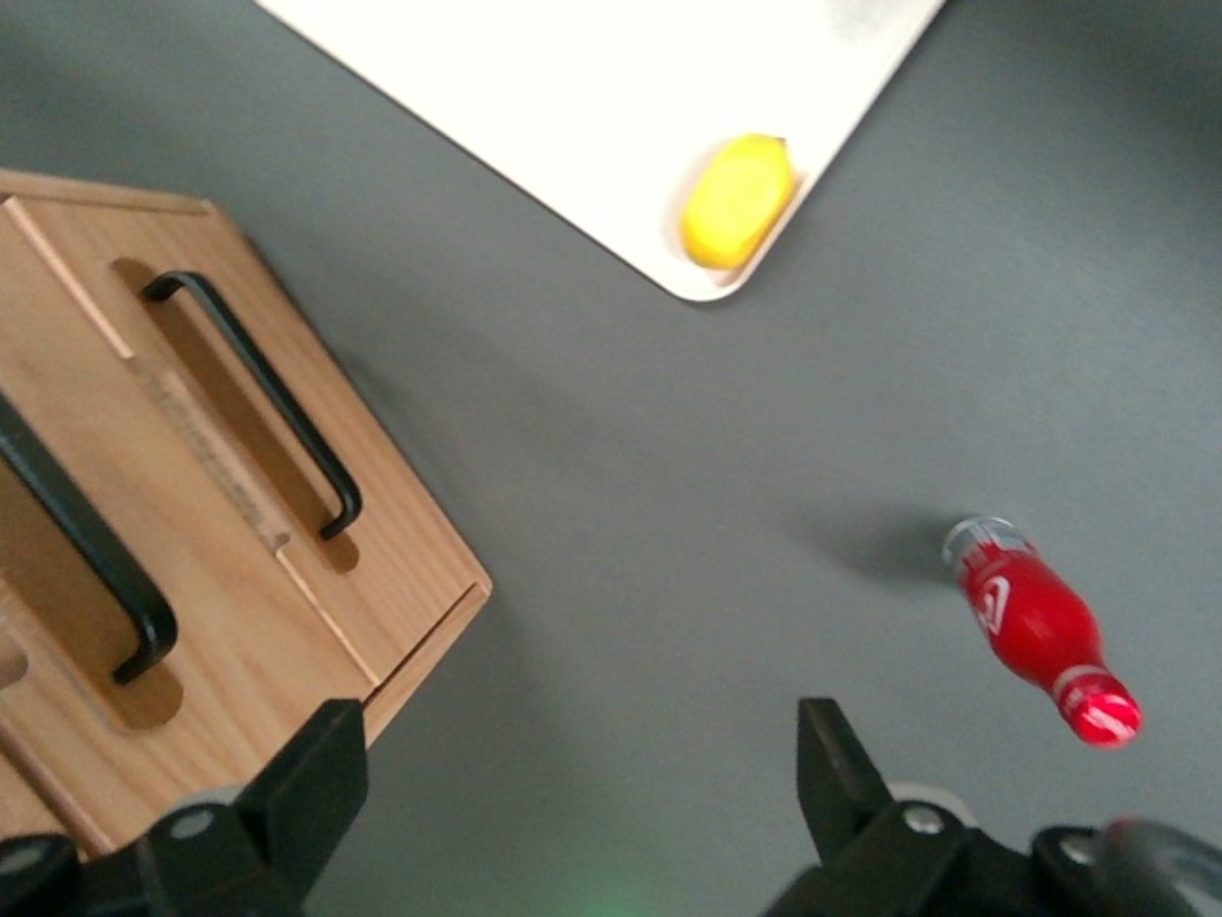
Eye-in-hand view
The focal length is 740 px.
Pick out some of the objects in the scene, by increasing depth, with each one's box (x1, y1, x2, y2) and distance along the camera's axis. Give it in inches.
1. red bottle: [943, 518, 1142, 749]; 14.8 in
2. wooden drawer cabinet: [0, 172, 491, 852]; 15.5 in
3. yellow lemon: [680, 134, 796, 269]; 16.3 in
4. white tray: [258, 0, 943, 302]; 18.0 in

